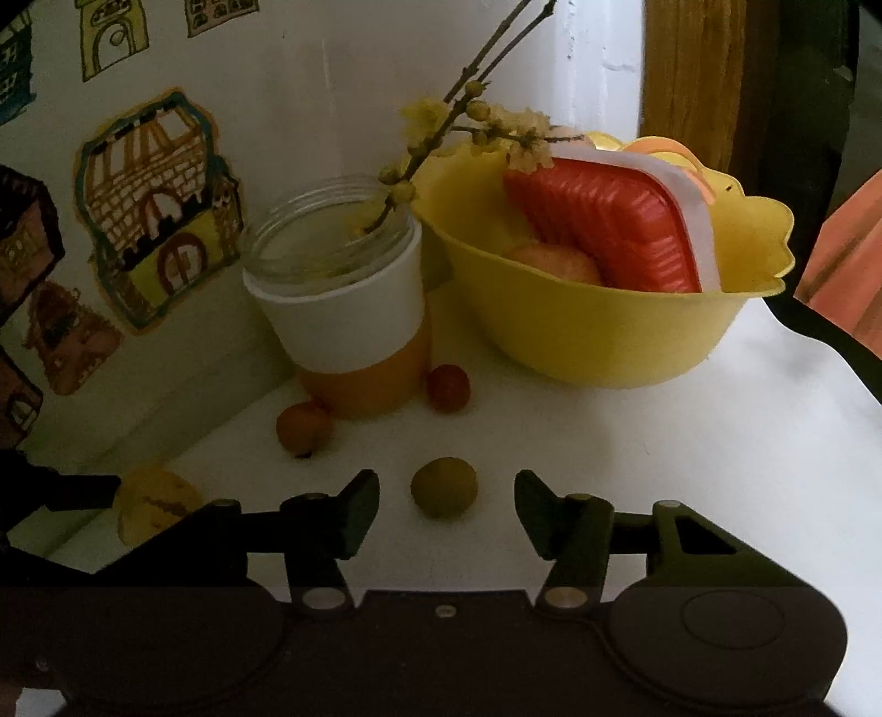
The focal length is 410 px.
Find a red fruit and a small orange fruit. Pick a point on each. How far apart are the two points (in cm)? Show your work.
Red fruit: at (448, 388), depth ≈ 21.4 cm
Small orange fruit: at (302, 428), depth ≈ 20.2 cm
Gap in the image plane ≈ 7.8 cm
Depth gap = 21.4 - 20.2 = 1.2 cm
Total distance = sqrt(gap in the image plane^2 + depth gap^2) = sqrt(7.8^2 + 1.2^2) = 7.9 cm
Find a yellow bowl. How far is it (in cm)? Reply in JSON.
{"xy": [601, 331], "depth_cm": 15.8}
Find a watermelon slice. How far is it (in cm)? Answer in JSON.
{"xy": [607, 232], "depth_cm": 16.3}
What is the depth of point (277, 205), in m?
0.185
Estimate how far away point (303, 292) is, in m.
0.154
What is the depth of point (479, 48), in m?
0.207
